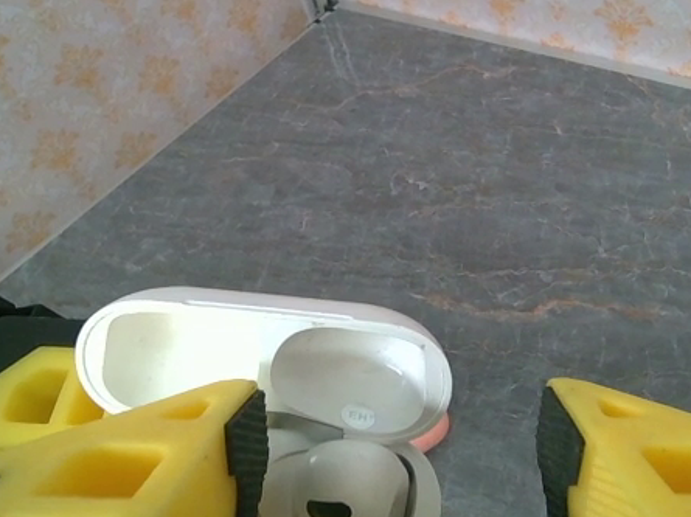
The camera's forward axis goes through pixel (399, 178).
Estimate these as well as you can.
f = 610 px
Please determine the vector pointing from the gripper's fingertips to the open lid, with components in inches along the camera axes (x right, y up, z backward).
(-0.4, 0.0, -0.4)

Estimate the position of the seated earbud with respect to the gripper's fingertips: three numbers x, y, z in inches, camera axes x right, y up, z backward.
(-0.5, -0.7, -0.2)

